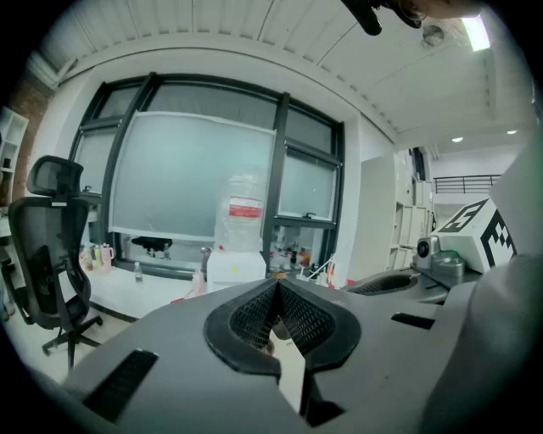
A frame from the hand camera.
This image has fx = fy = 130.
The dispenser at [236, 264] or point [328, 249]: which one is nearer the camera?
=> the dispenser at [236, 264]
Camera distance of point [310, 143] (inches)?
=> approximately 58.5 inches
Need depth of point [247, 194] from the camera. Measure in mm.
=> approximately 629 millimetres
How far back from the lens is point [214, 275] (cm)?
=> approximately 56.2 centimetres
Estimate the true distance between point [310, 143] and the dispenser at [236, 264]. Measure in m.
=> approximately 1.613 metres
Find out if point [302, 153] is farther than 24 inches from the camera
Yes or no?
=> yes
